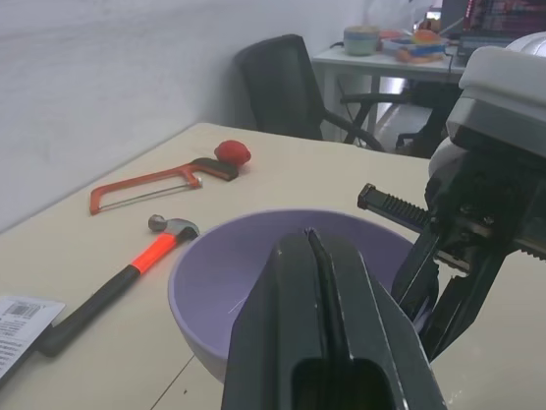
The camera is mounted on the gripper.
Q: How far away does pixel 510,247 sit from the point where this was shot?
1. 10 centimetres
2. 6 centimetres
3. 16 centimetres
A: 3
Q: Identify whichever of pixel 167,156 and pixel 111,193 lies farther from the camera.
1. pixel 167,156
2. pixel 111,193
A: 1
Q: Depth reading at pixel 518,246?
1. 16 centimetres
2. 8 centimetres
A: 1
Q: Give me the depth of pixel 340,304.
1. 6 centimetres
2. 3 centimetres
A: 1
